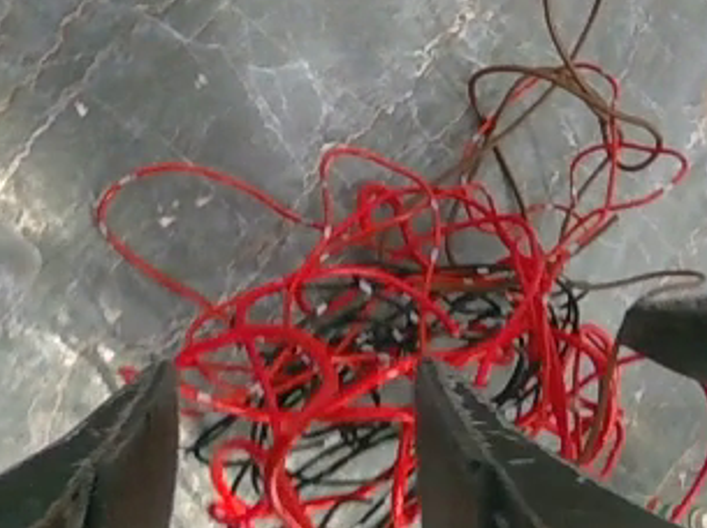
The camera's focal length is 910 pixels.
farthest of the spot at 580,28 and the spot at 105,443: The spot at 580,28.
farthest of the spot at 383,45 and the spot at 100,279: The spot at 383,45.
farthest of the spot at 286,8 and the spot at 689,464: The spot at 689,464.
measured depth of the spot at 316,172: 9.4 inches.
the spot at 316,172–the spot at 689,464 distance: 7.9 inches.
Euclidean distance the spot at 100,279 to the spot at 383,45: 3.9 inches.
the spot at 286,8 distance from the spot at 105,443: 6.0 inches.
